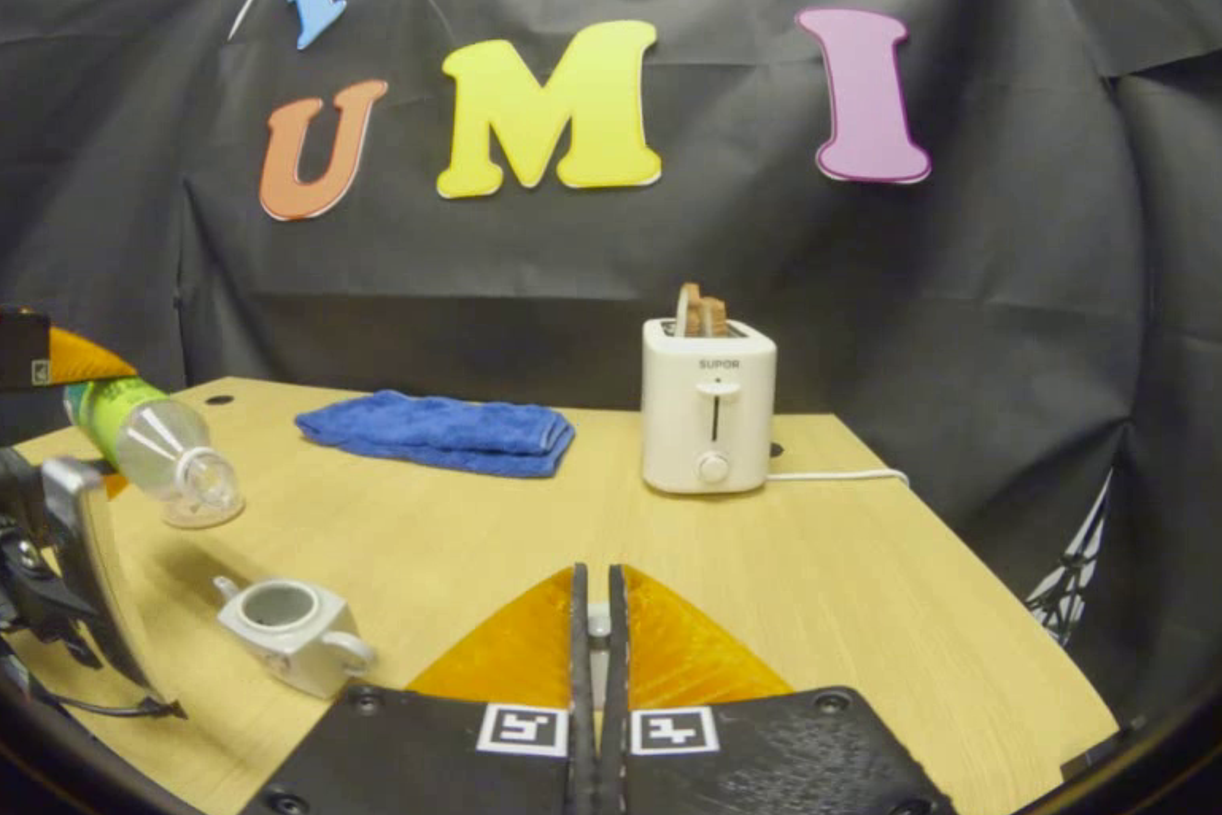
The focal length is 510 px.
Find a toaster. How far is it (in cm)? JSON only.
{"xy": [709, 405], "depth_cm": 45.3}
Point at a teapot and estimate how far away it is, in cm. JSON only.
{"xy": [293, 631], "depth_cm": 17.0}
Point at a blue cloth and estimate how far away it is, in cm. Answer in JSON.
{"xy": [436, 429], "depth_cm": 59.1}
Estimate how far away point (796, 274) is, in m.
0.633
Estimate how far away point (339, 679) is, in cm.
18.3
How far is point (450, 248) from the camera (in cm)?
74.7
